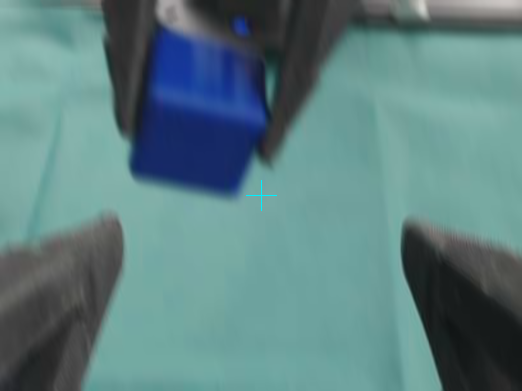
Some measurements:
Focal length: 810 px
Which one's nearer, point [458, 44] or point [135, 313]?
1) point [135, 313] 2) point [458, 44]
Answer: 1
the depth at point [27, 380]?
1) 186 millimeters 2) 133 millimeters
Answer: 2
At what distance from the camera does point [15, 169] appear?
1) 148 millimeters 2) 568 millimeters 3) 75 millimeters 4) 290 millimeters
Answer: 2
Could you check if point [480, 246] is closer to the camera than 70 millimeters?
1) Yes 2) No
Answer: 2
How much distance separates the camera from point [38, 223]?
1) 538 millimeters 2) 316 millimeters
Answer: 1
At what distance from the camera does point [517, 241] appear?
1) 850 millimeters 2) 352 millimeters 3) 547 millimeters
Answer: 3
